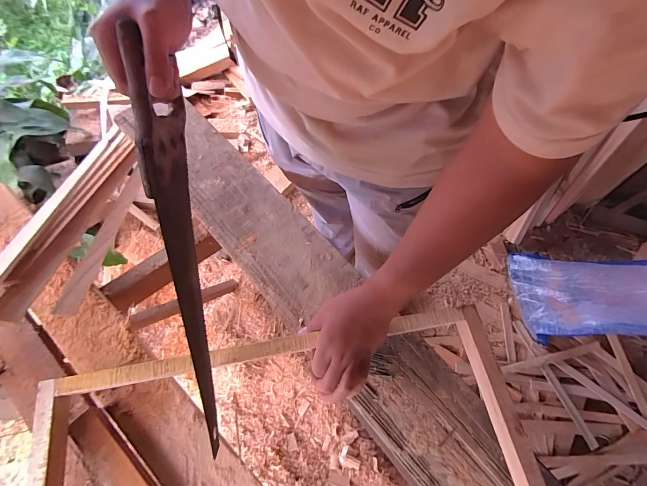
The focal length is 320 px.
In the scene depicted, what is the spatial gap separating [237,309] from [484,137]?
0.907 m

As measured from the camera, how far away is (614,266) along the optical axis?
103.4 cm

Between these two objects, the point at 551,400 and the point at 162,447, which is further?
the point at 551,400

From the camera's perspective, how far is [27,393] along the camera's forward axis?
0.493 m

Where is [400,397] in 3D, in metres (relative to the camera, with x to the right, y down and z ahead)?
(0.120, 0.239, 0.485)

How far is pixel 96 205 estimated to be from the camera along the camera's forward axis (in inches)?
28.08

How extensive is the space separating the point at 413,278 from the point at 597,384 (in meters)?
1.109

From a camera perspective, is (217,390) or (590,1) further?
(217,390)

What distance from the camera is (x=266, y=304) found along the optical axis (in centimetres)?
104.8

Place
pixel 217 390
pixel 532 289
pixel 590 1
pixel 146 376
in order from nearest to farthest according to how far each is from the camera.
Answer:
pixel 590 1
pixel 146 376
pixel 217 390
pixel 532 289

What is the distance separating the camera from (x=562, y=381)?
3.465 ft

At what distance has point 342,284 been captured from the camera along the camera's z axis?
1.850ft

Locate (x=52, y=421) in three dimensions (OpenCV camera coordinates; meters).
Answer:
(-0.360, 0.238, 0.425)

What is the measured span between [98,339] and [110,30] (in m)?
0.456

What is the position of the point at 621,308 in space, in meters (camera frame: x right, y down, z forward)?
(0.930, 0.205, 0.970)

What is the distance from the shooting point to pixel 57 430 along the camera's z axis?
1.403 feet

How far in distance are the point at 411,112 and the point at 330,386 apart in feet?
1.271

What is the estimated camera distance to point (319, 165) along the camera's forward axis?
1.779ft

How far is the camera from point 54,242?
0.581 meters

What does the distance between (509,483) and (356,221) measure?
0.468 m

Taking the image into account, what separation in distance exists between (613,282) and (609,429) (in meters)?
0.466

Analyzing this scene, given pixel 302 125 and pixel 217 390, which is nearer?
pixel 302 125

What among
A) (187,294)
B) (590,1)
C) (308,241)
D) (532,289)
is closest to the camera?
(590,1)
